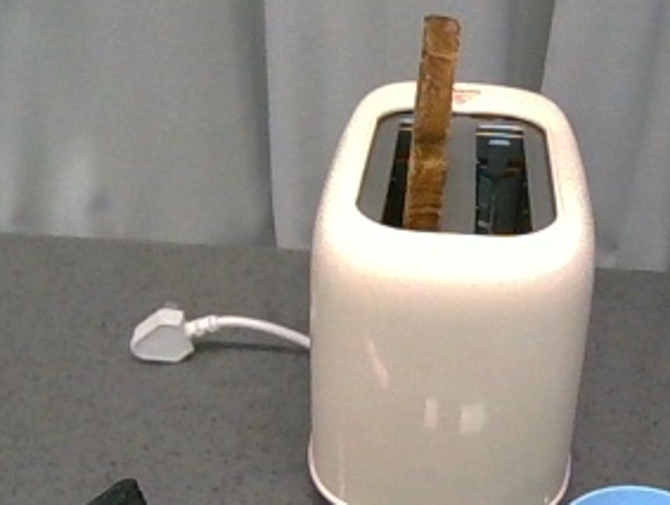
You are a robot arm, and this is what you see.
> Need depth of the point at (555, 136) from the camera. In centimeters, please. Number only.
49.5
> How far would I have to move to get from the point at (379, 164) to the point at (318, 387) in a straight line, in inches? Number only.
4.4
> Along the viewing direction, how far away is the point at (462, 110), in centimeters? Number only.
52.5
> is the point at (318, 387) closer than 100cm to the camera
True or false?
true
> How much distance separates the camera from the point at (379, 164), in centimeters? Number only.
47.1
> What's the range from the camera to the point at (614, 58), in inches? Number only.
25.0
